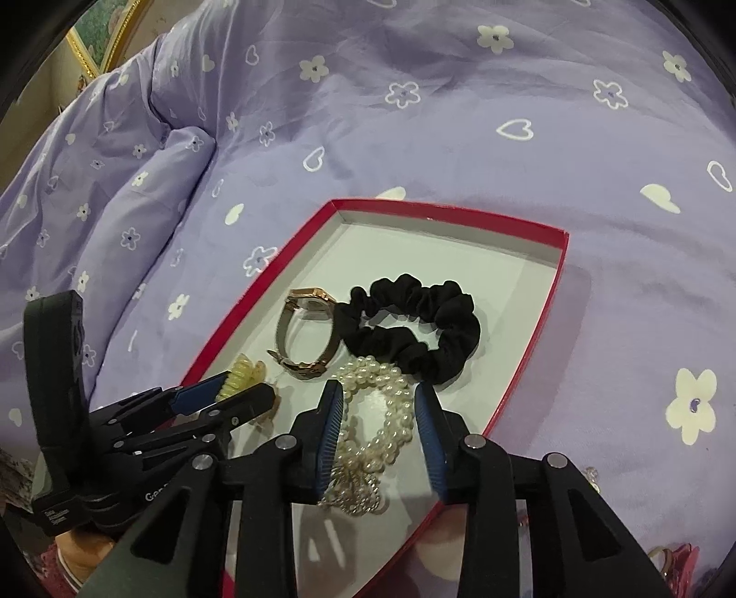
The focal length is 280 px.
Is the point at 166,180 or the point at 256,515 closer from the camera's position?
the point at 256,515

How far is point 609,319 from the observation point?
0.115m

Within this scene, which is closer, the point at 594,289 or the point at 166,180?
the point at 594,289

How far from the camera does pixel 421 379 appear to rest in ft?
0.465

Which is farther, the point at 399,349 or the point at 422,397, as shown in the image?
the point at 399,349

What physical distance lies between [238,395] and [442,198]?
0.671ft

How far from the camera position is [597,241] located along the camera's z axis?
134mm

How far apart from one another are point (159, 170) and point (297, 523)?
0.649 meters

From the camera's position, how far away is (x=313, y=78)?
0.280m

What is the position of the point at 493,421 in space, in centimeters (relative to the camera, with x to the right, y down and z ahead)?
(4.8, 4.2, 10.1)

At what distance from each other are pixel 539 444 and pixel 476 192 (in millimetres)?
178

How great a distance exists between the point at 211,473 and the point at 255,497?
0.057 ft

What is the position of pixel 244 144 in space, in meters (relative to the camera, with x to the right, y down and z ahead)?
(-0.234, -0.308, 0.404)

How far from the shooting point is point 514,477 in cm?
6.7

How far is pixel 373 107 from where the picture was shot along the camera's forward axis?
272 millimetres

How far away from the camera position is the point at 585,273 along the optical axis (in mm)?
133

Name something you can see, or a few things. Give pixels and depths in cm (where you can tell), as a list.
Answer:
- pearl bracelet [373,414]
- red-rimmed white tray [460,262]: 18.1 cm
- rose-gold watch [308,299]: 19.7 cm
- black scrunchie [442,322]: 14.4 cm

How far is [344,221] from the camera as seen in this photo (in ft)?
0.864
